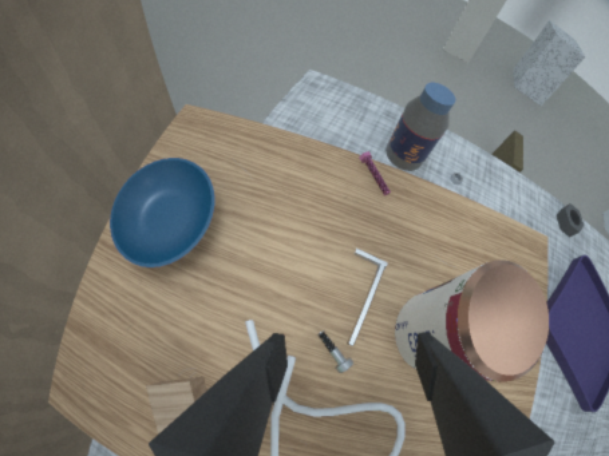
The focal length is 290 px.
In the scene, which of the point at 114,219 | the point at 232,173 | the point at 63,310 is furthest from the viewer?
the point at 63,310

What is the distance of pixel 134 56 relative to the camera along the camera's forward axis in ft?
1.37

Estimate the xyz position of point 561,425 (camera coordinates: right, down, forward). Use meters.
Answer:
(0.288, 0.233, 0.182)

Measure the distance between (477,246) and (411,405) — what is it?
17.3cm

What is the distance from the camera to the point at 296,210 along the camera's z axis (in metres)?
0.27

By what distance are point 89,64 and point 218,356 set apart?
48.1 centimetres

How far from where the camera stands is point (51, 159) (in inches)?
13.88

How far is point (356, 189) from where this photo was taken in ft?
0.92

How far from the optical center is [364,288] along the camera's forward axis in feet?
0.80

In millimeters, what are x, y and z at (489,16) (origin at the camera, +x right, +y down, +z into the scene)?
(1332, -1675, 1496)

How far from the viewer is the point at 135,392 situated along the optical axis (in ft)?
0.65

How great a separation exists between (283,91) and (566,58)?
2.29 meters

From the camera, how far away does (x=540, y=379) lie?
208 millimetres

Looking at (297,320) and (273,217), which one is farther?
(273,217)

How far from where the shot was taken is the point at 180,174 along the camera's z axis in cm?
26.2

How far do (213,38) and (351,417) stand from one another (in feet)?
7.89

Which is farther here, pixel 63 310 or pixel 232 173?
pixel 63 310
